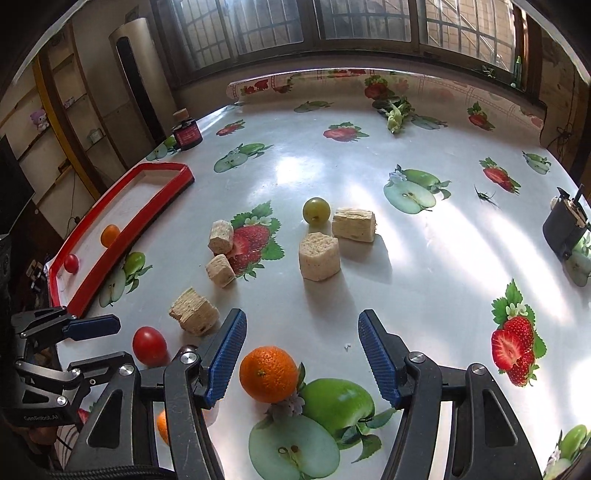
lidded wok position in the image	lidded wok not visible
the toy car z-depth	toy car not found
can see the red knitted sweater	no
green grape in frame	yes
pixel of the dark jar	[187, 133]
distance from camera to the tray @ [127, 236]	23.2 cm
